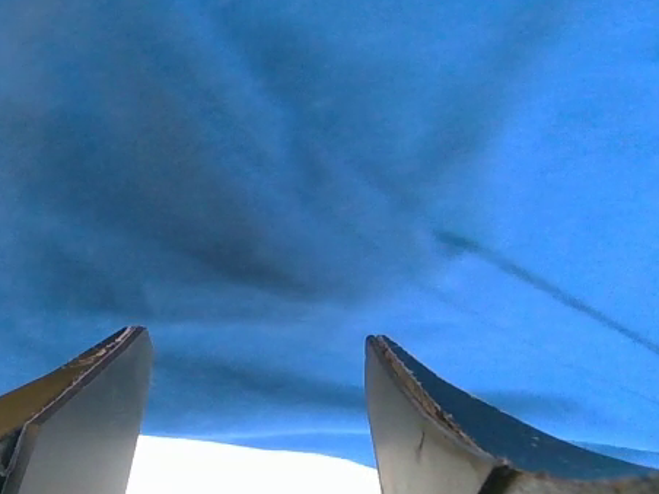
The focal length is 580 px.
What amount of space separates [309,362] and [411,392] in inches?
3.53

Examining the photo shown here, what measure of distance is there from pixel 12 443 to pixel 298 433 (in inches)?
5.51

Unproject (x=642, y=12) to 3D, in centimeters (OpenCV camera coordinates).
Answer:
(7.6, -5.7, 15.1)

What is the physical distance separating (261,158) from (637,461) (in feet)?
0.890

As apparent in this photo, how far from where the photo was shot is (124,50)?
11.4 cm

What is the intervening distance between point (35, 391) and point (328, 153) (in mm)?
87

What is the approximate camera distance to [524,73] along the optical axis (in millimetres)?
151

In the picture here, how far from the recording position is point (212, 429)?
7.25 inches

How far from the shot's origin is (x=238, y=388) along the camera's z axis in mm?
181

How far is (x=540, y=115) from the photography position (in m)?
0.160

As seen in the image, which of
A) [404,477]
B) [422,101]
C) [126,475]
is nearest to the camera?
[404,477]

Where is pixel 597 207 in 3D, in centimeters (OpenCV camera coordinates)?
(8.4, -1.2, 18.9)

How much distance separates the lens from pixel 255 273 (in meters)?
0.159

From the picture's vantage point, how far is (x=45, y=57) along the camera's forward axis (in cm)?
11.0

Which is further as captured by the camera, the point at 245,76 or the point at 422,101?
the point at 422,101

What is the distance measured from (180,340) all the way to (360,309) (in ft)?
0.185

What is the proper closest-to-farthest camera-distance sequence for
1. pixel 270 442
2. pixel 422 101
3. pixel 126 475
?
pixel 126 475
pixel 422 101
pixel 270 442

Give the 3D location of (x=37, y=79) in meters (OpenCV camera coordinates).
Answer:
(-0.059, -0.034, 0.112)

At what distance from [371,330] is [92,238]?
93 millimetres

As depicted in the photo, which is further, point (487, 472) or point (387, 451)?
point (387, 451)

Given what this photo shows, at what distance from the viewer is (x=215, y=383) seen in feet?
0.582

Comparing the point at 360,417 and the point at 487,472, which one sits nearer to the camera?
the point at 487,472

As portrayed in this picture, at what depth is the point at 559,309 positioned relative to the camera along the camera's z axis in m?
0.213
